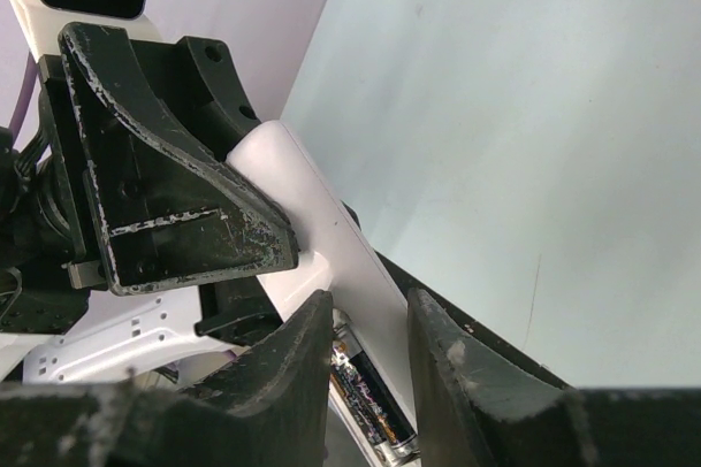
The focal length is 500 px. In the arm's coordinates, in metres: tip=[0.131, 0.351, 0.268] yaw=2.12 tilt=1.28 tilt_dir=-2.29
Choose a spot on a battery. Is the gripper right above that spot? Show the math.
Battery: pixel (356, 381)
Where the gripper would land: (381, 304)
Gap right in the image: about -0.010 m
Gap up in the image: about -0.023 m
Image right, in the arm's axes = (cos(yaw), sin(yaw)) = (cos(2.12), sin(2.12)) = (-0.522, 0.853)
Image up, in the arm's axes = (-sin(yaw), cos(yaw)) = (-0.853, -0.522)
Move = gap right * image right + gap up * image up = -0.010 * (-0.522, 0.853) + (-0.023) * (-0.853, -0.522) = (0.025, 0.003) m
New position = tip + move = (0.131, 0.351) + (0.025, 0.003) = (0.156, 0.354) m
Length of the move = sqrt(0.025^2 + 0.003^2) = 0.025 m
Lined up (within 0.02 m)? 0.025 >= 0.02, so no
